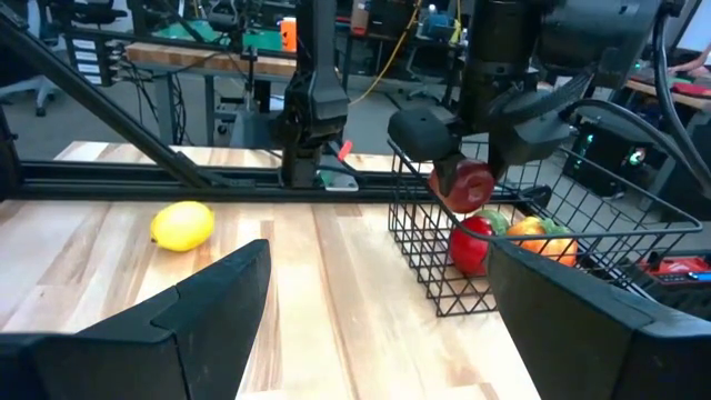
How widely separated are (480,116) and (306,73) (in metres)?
0.23

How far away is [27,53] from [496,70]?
46.7 cm

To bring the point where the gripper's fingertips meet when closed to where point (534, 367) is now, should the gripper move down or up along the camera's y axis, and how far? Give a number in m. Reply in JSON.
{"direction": "down", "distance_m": 0.022}

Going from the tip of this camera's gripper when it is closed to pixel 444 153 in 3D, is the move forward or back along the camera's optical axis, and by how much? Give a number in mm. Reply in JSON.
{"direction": "forward", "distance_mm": 235}

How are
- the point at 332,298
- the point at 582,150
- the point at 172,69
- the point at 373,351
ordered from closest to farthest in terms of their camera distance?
the point at 373,351, the point at 332,298, the point at 172,69, the point at 582,150

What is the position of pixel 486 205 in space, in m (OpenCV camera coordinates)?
(0.218, 0.011, 0.600)

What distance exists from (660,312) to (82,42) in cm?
182.2

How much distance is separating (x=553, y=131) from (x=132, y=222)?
46.0cm

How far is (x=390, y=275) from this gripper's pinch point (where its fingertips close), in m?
0.32

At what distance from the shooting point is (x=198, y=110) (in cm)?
241.1

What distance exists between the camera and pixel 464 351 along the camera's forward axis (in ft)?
1.11

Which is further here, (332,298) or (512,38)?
(332,298)

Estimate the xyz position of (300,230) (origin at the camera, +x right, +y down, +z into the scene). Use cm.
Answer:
(-7.0, 4.1, 46.9)

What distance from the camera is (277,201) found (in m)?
0.52

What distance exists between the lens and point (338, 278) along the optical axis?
1.316 feet

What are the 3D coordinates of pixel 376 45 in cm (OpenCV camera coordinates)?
(22.5, -159.7, 376.5)

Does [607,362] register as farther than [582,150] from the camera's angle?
No

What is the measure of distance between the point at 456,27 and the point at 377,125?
140.8cm

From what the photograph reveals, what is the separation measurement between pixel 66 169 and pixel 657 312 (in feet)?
1.99

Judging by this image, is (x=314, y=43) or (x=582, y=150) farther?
(x=582, y=150)

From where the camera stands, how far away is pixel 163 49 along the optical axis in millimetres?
1361

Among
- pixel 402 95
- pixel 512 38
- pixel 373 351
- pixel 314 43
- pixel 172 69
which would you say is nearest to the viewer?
pixel 512 38

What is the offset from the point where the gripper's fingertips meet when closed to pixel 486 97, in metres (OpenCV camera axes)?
(0.107, -0.109, 0.213)

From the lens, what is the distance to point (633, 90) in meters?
3.11

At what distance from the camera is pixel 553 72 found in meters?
0.29

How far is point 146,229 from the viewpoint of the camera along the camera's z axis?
42.4 centimetres

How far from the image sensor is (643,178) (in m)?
2.71
